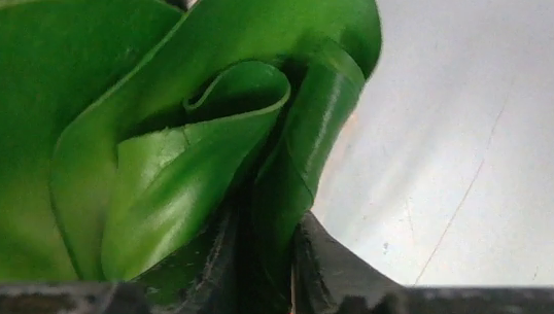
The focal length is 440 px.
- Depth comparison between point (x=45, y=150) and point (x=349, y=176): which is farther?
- Looks like point (x=349, y=176).
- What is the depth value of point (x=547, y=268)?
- 315mm from the camera.
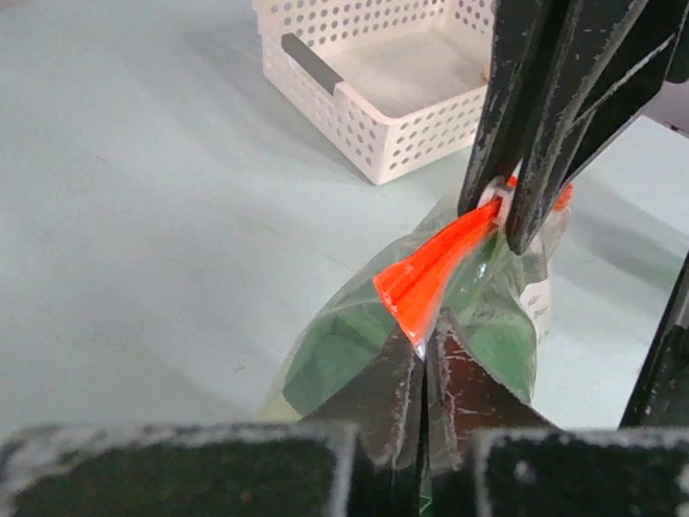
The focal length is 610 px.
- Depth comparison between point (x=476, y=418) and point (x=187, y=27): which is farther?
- Looks like point (x=187, y=27).
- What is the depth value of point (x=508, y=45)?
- 153mm from the camera.
